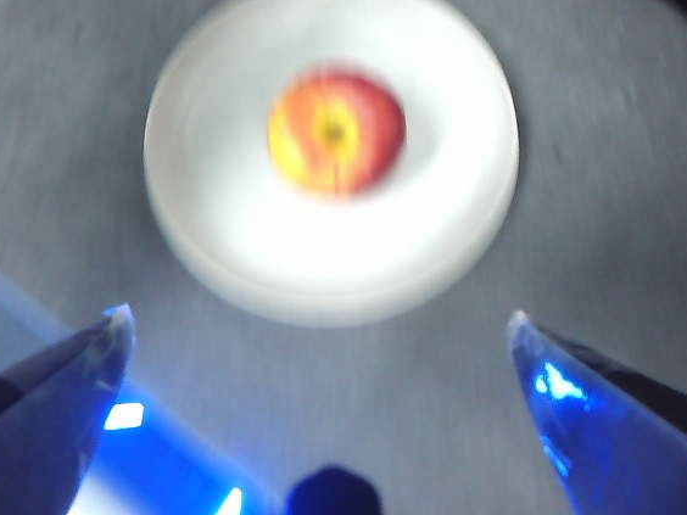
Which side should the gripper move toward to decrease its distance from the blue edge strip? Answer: left
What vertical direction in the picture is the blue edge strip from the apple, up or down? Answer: down
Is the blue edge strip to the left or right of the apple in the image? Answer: left
